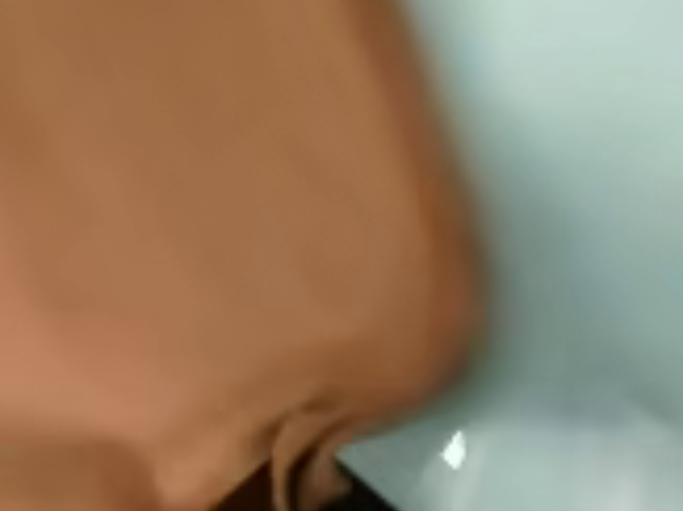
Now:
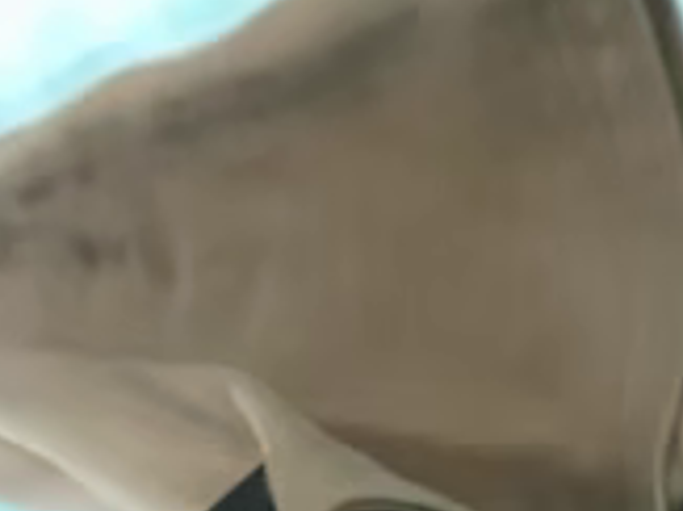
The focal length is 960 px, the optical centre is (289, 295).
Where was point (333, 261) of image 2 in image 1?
out of view
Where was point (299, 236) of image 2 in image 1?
out of view
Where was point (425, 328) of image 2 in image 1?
out of view
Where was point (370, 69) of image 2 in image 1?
out of view
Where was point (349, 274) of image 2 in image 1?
out of view
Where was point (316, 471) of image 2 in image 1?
moved
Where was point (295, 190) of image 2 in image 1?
out of view
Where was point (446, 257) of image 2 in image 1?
out of view
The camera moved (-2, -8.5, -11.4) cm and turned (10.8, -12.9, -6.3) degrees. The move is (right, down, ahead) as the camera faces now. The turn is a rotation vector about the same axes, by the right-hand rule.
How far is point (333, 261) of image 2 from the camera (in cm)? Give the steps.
Match in image 1: out of view, so can't triangulate
Depth ≈ 26.2 cm
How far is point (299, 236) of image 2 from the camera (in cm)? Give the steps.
Match in image 1: out of view, so can't triangulate
Depth ≈ 26.8 cm
